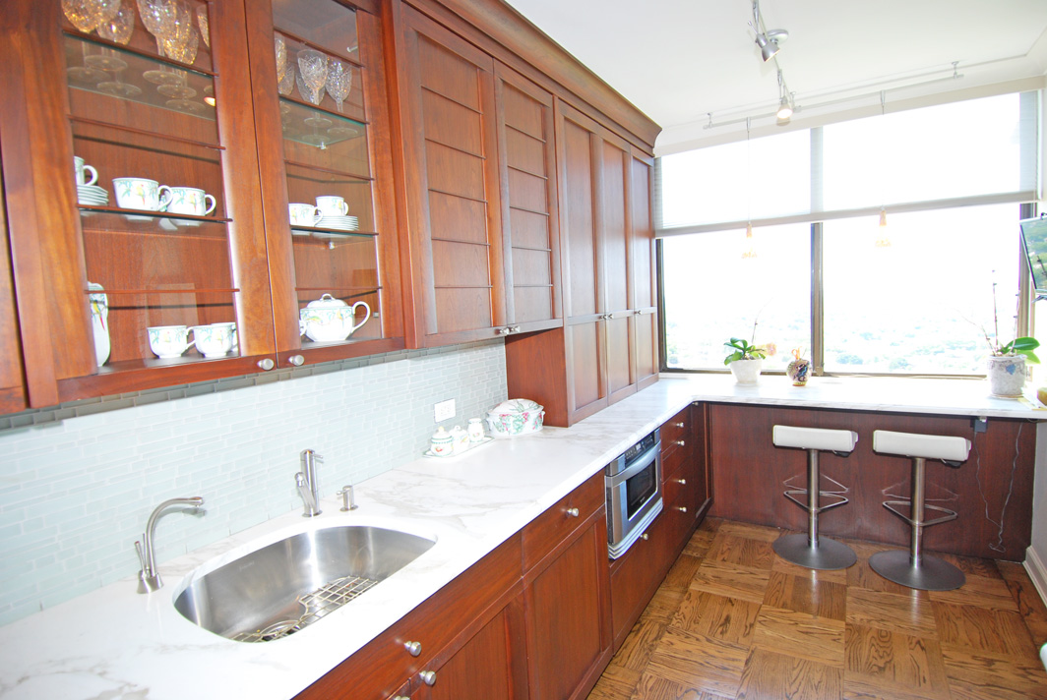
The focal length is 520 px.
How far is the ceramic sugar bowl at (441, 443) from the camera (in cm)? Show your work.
Endpoints: (440, 425), (440, 456)
Actual size: about 11.8 cm
Size in pixels = 456 - 425 = 31 px
Distance = focal length * actual size / size in pixels = 520 * 11.8 / 31 = 197.9 cm
